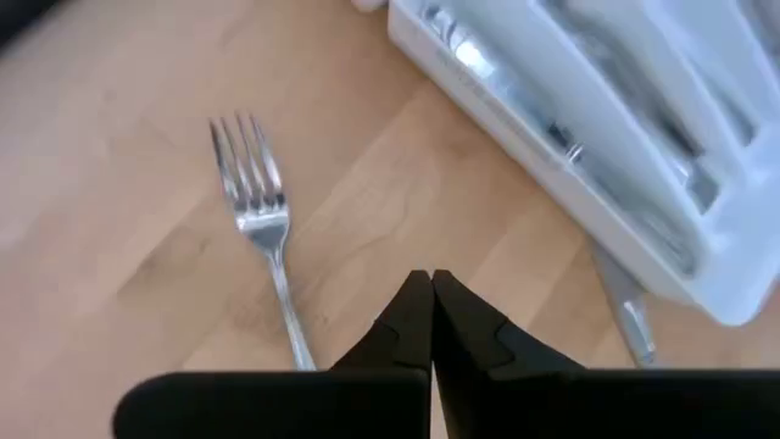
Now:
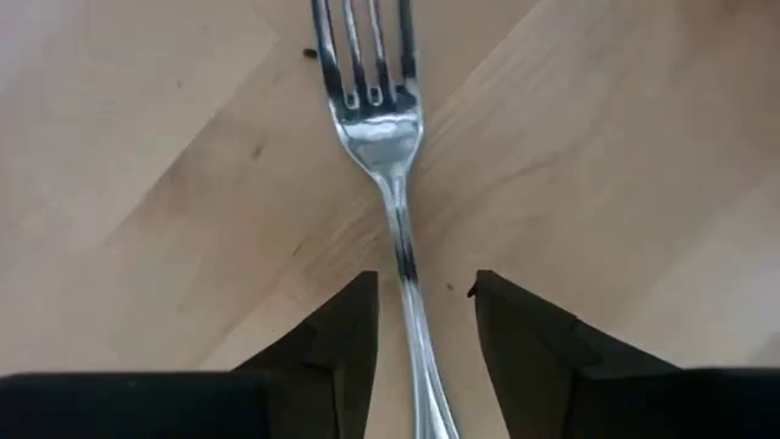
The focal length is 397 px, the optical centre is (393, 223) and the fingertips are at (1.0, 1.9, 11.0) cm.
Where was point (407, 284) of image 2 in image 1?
[290, 317]
